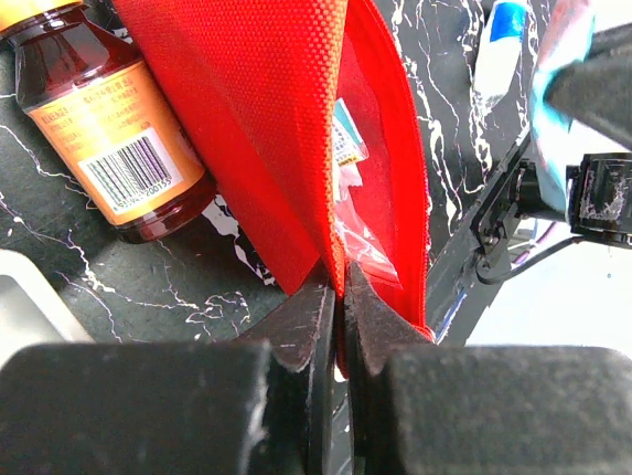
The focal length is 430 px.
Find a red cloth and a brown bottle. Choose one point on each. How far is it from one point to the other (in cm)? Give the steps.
Red cloth: pixel (250, 35), depth ≈ 9.1 cm
Brown bottle: pixel (86, 87), depth ≈ 14.0 cm
Gap across the image ≈ 6.5 cm
Depth gap = 14.0 - 9.1 = 4.9 cm
Distance = √(gap across the image² + depth gap²) = √(6.5² + 4.9²) = 8.1 cm
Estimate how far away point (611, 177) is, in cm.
39.3
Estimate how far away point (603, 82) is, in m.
0.112
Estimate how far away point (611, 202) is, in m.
0.390
